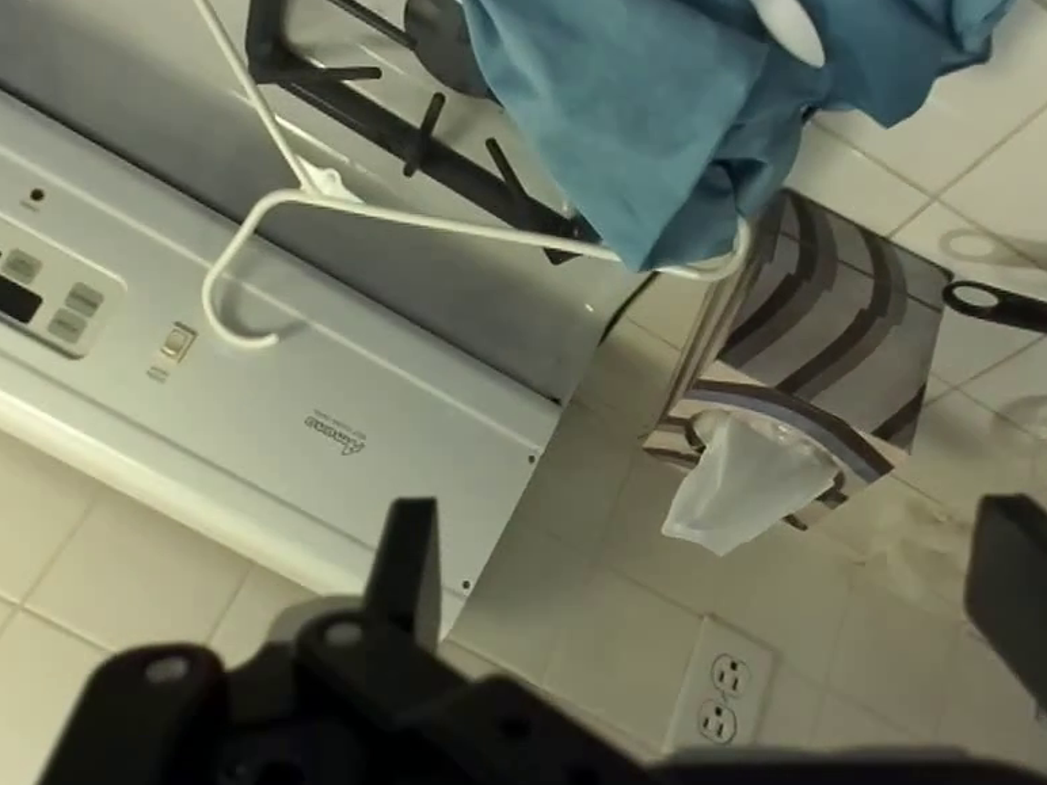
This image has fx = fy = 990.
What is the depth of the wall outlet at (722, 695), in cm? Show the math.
Real size ≈ 6.8 cm
Opposite edges: (684, 683), (764, 709)
Size in pixels = √((764 - 684)² + (709 - 683)²) = 84 px
Depth = focal length · real size / size in pixels = 990 · 6.8 / 84 = 80.1 cm
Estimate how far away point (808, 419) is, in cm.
50.3
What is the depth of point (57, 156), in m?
0.606
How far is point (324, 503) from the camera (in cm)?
61.8
